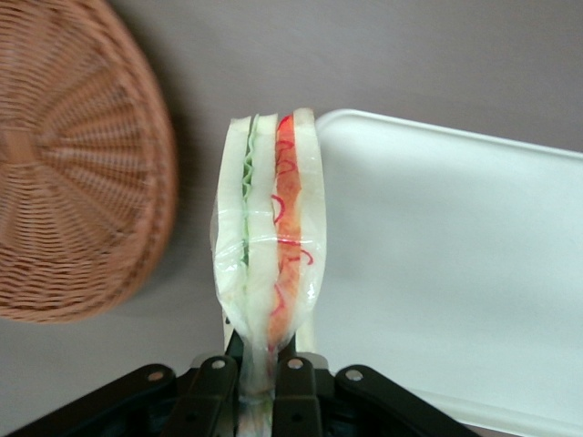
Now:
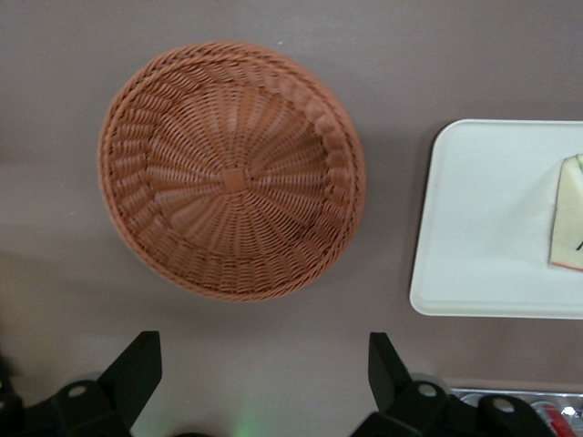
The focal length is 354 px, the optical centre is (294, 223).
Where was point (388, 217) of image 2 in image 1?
hidden
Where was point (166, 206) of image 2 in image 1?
out of view
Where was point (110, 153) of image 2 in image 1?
out of view
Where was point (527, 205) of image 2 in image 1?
[435, 253]
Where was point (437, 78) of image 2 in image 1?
[312, 42]
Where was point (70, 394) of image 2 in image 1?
on the gripper
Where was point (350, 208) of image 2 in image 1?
[149, 210]
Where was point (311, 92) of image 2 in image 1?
[80, 13]
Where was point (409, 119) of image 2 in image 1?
[270, 98]
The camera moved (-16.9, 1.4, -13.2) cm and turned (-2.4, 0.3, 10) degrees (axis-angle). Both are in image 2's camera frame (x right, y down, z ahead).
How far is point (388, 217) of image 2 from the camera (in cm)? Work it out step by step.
In image 1: hidden, so can't triangulate
Depth ≈ 45.0 cm
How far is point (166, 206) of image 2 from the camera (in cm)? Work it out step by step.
In image 1: out of view, so can't triangulate
Depth ≈ 44.2 cm
